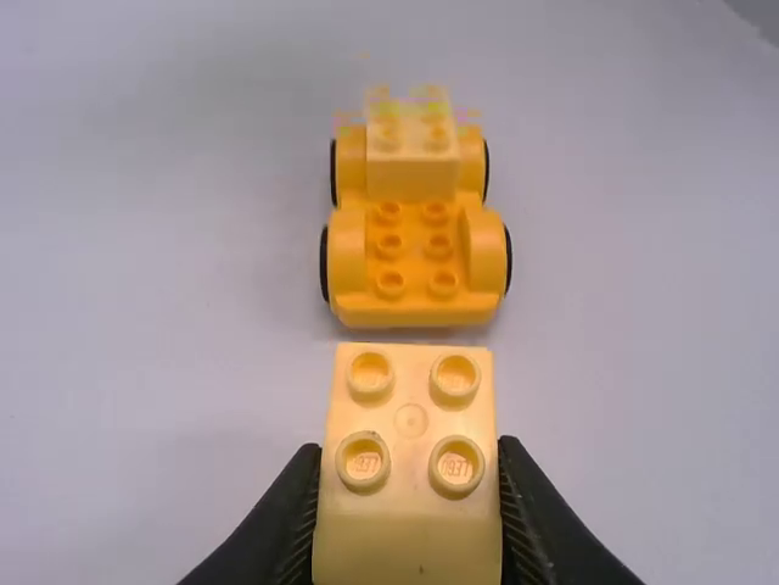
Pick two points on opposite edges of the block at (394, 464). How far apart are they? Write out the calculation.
Actual span ≈ 3.1 cm
Edge pixels: (321, 464), (497, 464)
Apparent span = 497 − 321 = 176 px
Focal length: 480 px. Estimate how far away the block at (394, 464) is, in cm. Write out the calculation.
Depth = focal length × actual span / apparent span = 480 × 3.1 / 176 = 8.5 cm
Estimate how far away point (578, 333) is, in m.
0.165
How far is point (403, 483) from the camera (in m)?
0.083
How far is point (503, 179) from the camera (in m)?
0.213
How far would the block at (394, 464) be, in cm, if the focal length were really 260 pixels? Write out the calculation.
Depth = focal length × actual span / apparent span = 260 × 3.1 / 176 = 4.6 cm
